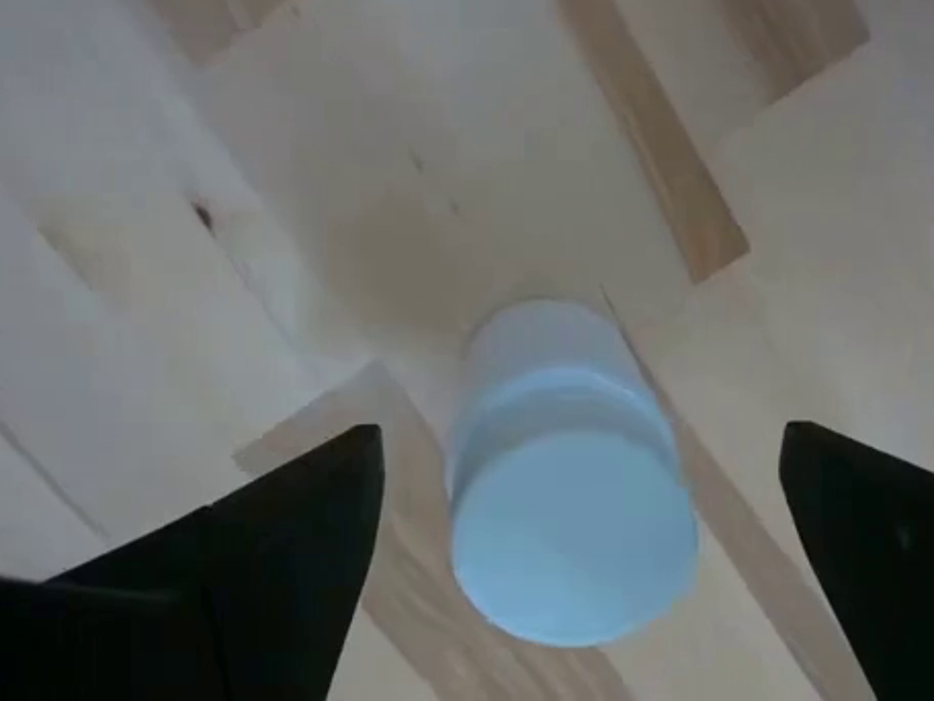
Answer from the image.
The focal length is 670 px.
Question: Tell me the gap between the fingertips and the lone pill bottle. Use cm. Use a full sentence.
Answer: Measured from the fingertips, the lone pill bottle is 2 cm away.

